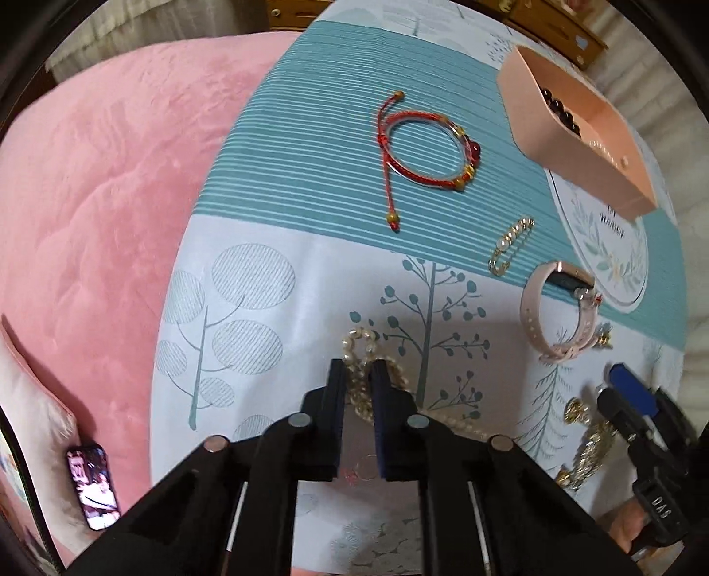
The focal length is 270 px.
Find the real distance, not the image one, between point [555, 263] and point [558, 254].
0.037 m.

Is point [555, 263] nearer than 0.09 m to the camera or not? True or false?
False.

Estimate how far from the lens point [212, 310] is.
0.125 m.

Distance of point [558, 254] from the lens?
0.149 m.

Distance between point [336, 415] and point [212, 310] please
0.085 m.

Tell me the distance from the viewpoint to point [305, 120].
0.140 m.

